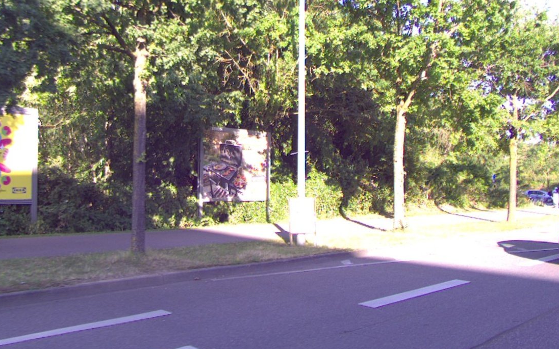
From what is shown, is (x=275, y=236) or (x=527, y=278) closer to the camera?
(x=527, y=278)

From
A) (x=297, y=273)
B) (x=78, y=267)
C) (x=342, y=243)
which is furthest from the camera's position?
(x=342, y=243)

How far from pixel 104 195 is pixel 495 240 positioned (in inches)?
477

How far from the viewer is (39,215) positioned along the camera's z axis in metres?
13.9

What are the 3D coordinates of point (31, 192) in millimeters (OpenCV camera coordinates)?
(-7592, 522, 14576)

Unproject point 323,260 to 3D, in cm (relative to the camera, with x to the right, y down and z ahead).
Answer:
(90, 178, 1115)

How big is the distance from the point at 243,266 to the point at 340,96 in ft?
54.8

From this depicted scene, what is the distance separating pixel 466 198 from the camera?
113 ft

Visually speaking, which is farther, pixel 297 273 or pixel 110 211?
pixel 110 211

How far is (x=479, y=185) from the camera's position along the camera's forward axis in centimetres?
3853

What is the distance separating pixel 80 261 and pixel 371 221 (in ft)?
46.3

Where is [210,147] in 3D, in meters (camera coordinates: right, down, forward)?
(-2.68, -1.01, 19.54)

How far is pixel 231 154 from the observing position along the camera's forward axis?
802 inches

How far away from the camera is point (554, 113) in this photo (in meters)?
27.6

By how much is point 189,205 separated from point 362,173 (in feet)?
30.5

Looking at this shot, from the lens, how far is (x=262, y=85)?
65.5ft

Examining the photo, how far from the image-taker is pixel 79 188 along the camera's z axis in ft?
50.8

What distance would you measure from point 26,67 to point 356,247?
818cm

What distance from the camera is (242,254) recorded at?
400 inches

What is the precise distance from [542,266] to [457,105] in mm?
9610

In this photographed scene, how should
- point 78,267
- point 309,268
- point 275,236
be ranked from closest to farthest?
point 78,267 → point 309,268 → point 275,236

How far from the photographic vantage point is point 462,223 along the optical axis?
21.2 metres
